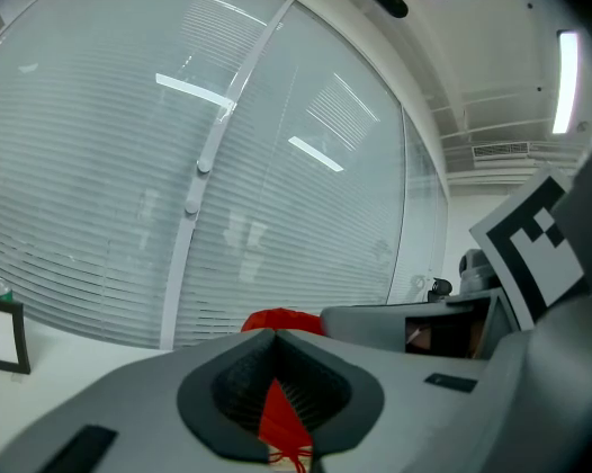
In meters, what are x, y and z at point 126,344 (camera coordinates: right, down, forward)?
(-0.378, 0.247, 0.229)

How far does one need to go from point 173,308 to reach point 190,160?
0.333 metres

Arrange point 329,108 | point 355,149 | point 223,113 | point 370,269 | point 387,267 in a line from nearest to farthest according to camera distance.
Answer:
1. point 223,113
2. point 329,108
3. point 355,149
4. point 370,269
5. point 387,267

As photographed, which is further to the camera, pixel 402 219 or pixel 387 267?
pixel 402 219

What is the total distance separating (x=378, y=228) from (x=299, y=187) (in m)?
0.494

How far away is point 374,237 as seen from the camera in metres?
0.766

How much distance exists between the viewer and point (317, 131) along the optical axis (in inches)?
21.25

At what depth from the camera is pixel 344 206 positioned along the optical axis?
627mm

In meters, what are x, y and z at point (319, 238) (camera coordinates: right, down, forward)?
(0.076, 0.005, 0.555)

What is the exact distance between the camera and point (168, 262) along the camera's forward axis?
30.1cm

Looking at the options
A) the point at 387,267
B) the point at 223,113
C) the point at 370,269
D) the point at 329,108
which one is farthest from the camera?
the point at 387,267

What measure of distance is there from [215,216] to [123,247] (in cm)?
21.4

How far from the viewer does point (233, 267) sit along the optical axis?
1.281 ft

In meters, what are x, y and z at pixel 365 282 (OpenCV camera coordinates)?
(0.320, 0.205, 0.746)

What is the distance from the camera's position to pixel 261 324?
192 millimetres

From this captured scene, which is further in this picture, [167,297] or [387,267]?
[387,267]

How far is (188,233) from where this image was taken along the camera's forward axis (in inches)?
12.18

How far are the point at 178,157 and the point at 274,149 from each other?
25.1 centimetres

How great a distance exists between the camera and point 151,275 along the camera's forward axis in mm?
278

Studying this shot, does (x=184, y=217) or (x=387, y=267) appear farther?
(x=387, y=267)

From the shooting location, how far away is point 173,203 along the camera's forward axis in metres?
0.305

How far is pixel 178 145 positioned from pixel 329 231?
503 millimetres

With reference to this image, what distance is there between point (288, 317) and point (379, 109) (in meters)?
1.168
